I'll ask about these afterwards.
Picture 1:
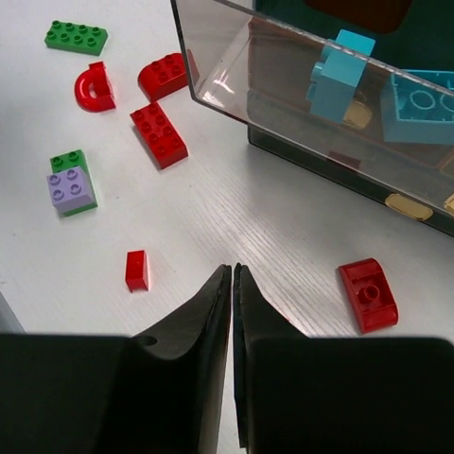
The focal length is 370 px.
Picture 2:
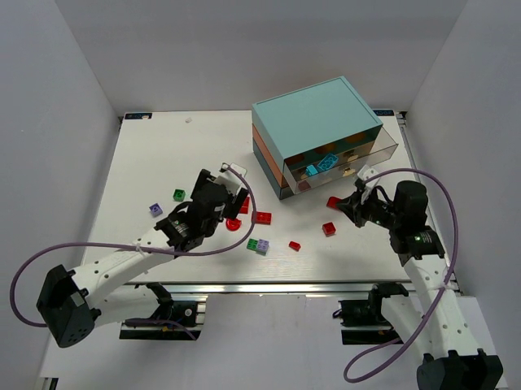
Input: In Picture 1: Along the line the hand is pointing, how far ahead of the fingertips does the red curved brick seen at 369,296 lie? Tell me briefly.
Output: About 3.2 inches, forward only.
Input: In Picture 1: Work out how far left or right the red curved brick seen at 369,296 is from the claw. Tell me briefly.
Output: 4.4 inches right, roughly.
